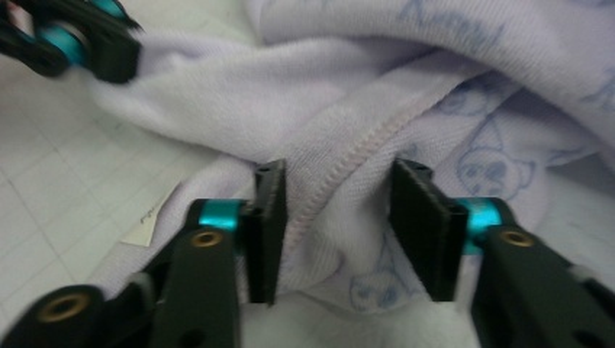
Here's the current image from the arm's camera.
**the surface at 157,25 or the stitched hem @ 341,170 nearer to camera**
the stitched hem @ 341,170

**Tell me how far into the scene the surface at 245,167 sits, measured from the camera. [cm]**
11.9 centimeters

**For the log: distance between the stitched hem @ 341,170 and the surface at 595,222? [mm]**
102 millimeters

